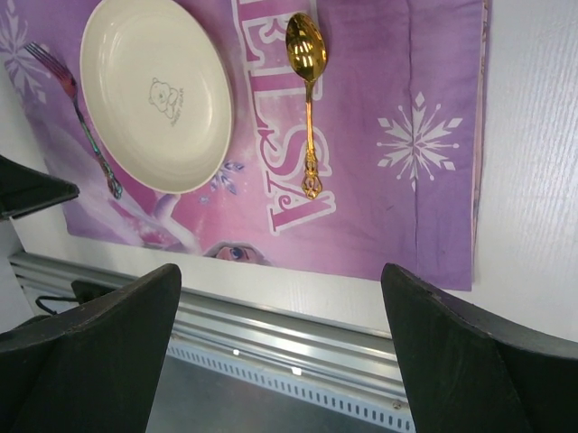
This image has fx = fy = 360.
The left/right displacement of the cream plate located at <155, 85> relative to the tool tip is 5 inches to the left.
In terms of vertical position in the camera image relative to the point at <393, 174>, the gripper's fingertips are further down.
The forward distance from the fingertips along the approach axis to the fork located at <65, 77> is 13 inches.
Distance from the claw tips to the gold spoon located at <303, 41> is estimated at 8 inches.
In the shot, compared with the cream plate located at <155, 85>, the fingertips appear lower.
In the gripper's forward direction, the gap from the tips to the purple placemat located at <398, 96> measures 7 inches.
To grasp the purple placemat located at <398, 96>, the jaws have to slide right.
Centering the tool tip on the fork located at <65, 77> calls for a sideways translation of 11 inches to the left.
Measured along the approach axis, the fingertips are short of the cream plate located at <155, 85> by 11 inches.
